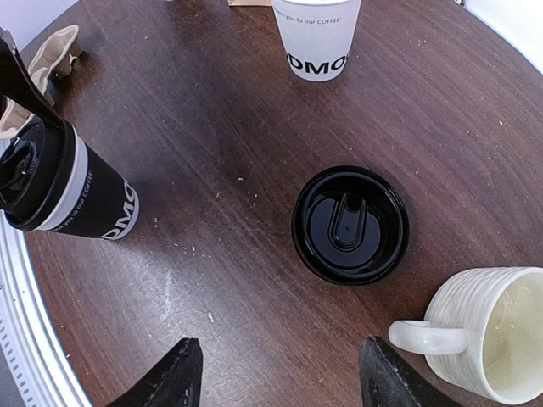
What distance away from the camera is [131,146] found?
286mm

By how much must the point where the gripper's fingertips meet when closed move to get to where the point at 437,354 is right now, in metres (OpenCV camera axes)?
(0.094, 0.036, 0.043)

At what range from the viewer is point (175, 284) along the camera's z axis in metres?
0.237

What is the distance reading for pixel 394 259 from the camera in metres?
0.193

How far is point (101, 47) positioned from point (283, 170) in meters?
0.375

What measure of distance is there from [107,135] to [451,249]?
1.255 feet

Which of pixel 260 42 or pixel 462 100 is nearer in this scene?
pixel 462 100

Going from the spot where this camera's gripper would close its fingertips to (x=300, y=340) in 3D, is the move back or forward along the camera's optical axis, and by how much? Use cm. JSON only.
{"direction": "forward", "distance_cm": 12.1}

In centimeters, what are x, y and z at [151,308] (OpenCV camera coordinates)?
(-11.3, 9.7, 23.3)

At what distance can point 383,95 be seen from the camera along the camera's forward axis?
269 mm

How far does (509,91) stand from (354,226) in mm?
279

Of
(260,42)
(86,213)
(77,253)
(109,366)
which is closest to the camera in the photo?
(86,213)

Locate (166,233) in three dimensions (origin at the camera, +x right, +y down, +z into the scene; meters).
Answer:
(-0.100, 0.030, 0.252)

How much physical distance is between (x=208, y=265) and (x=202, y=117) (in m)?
0.151

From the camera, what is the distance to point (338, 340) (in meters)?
0.209

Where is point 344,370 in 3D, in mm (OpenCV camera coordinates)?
(55, 137, 201)

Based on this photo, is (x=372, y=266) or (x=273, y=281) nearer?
(x=372, y=266)

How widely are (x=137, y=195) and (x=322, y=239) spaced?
0.611ft

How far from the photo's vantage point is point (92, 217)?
0.192m

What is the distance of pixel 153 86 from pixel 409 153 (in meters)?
0.295

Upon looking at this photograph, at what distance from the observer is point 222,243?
0.243m

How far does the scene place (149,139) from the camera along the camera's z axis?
0.935 ft

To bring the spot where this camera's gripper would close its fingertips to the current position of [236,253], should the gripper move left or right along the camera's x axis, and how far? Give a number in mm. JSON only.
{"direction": "left", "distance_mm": 35}

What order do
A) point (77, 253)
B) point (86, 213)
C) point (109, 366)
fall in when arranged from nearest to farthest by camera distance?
point (86, 213) < point (109, 366) < point (77, 253)

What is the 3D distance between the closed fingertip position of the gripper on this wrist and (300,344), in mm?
135

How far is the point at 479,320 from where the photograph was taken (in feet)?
0.424

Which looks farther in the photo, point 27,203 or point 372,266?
point 372,266
